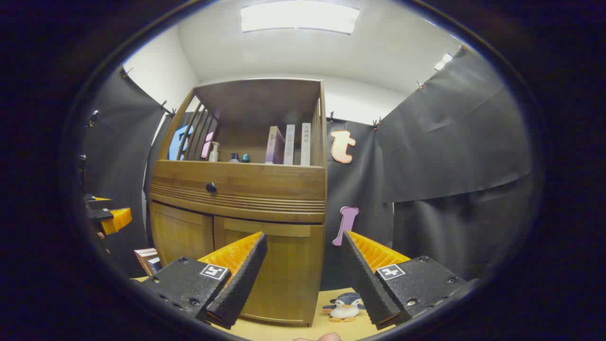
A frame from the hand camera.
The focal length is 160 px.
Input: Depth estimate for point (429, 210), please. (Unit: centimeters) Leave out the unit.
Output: 52.1
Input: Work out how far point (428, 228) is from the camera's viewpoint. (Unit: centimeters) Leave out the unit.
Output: 49.0
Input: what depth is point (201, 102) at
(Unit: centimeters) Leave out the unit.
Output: 53.5
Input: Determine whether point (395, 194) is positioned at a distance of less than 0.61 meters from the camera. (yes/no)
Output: No
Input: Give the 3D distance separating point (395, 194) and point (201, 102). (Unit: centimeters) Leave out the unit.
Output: 120.8
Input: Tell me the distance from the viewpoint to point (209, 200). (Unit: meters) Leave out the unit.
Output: 0.335
